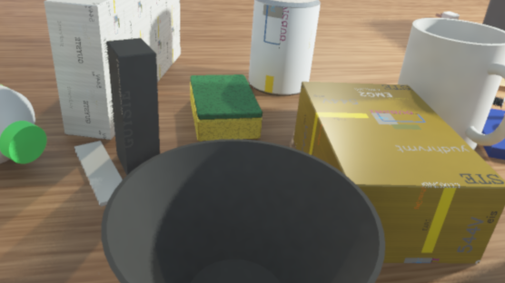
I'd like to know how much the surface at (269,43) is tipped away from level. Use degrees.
90

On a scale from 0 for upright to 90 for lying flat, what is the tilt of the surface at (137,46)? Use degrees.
90

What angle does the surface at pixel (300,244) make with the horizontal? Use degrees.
60

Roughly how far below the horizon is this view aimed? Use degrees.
31

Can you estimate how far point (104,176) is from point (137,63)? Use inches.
3.9

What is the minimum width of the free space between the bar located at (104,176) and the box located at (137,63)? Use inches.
0.2

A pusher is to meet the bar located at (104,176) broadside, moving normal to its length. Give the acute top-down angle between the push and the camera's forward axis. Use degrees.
57

